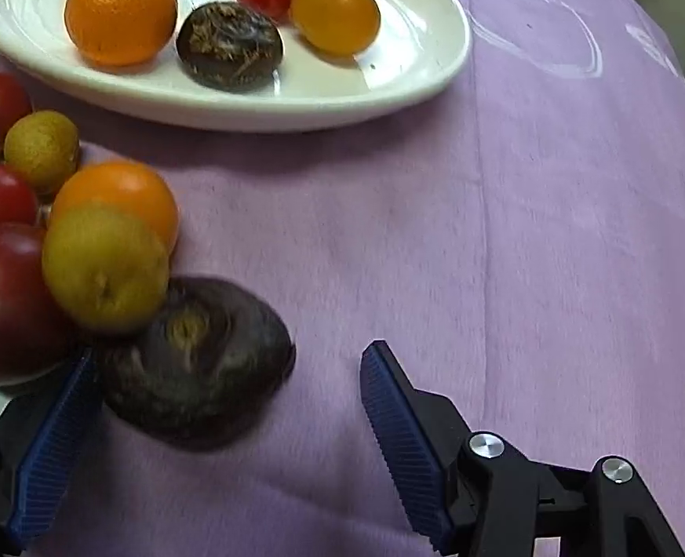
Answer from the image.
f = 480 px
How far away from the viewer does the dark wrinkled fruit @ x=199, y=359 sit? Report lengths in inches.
3.9 in
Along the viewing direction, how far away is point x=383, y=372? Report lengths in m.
0.111 m
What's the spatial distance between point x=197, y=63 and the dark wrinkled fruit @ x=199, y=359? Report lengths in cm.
11.5 cm
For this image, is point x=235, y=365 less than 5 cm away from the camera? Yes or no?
No
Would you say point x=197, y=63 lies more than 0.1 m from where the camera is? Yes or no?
Yes
